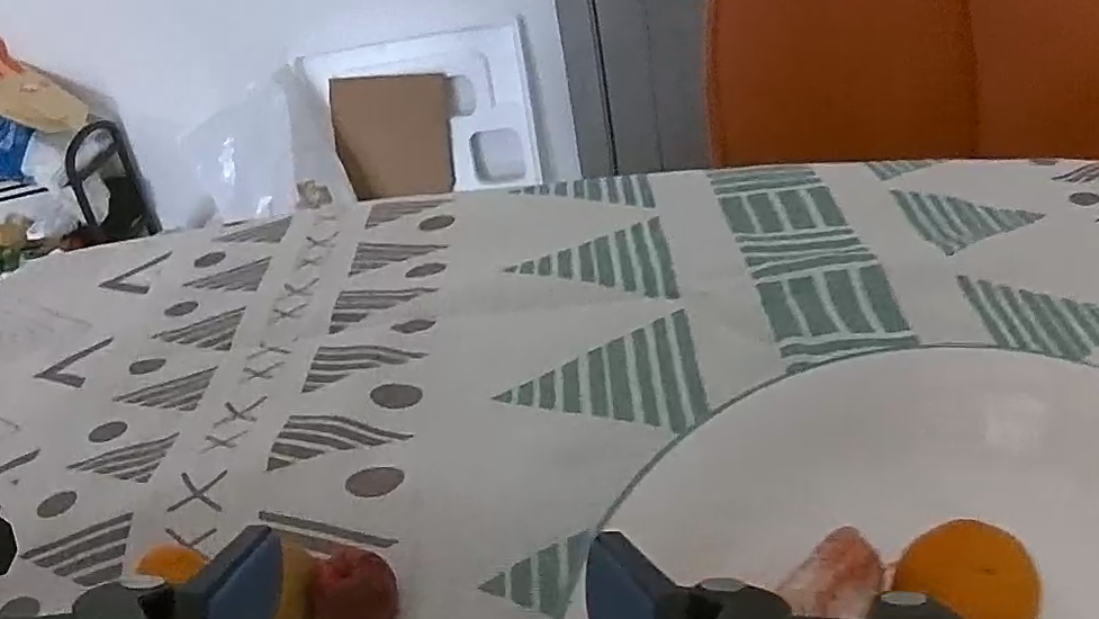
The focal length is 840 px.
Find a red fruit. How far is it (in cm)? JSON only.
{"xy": [353, 588], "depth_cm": 21.7}
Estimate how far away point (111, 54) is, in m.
1.683
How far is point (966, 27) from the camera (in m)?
0.536
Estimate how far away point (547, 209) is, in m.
0.406
